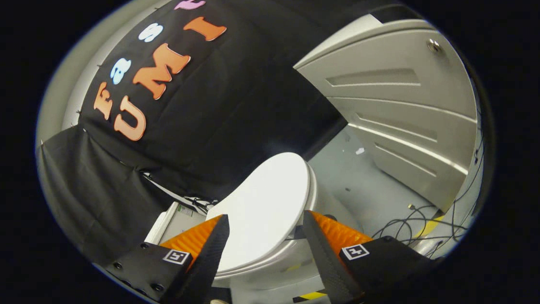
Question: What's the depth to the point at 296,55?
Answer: 0.834 meters

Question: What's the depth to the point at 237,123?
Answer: 1.080 meters

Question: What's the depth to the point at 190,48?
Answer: 0.672 meters

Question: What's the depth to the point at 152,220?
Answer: 0.857 meters

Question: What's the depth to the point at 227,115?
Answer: 1.026 meters

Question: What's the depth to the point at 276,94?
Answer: 0.989 meters

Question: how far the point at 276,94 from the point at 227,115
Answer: 0.372 meters

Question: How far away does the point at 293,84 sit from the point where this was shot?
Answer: 0.957 meters

